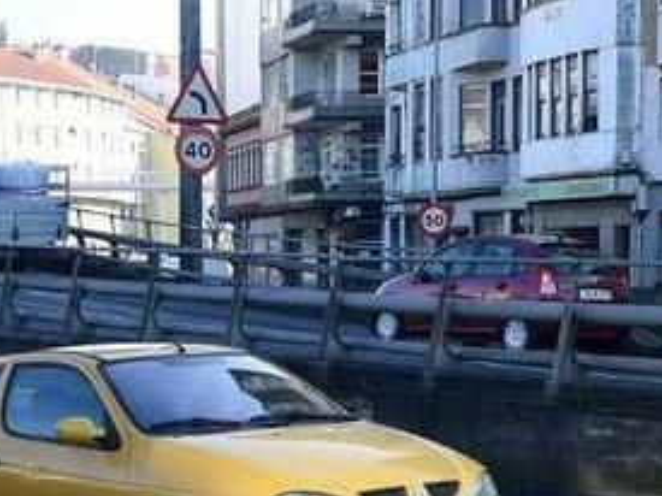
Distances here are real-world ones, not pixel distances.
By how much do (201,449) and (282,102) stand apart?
201 ft

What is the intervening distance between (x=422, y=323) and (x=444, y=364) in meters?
4.93

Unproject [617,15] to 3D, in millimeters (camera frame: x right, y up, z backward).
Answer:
(6518, 5277, -40218)

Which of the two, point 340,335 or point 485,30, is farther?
point 485,30

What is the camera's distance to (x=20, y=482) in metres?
9.26

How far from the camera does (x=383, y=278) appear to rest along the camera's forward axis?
69.4 ft

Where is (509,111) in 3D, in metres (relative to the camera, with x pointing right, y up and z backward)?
(4.78, 3.64, -47.24)

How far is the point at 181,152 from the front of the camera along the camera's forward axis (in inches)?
702

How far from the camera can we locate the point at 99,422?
895 centimetres

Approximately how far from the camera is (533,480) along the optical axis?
14397 millimetres

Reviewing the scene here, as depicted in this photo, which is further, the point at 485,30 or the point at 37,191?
the point at 485,30

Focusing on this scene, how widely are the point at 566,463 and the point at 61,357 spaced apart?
19.3ft

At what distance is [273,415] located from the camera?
9239mm

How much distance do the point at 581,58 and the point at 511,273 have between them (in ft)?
63.8

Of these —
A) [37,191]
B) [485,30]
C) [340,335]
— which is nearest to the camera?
[340,335]

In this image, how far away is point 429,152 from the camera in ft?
160

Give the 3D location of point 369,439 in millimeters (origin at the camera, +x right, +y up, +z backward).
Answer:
(196, -977, -8879)

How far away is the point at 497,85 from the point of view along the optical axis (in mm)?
48270

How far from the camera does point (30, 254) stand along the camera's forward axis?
29.1m

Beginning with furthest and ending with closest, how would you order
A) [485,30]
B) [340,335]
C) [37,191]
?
[485,30] → [37,191] → [340,335]

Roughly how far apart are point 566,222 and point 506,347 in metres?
26.8

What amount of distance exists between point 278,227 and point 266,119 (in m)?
4.44
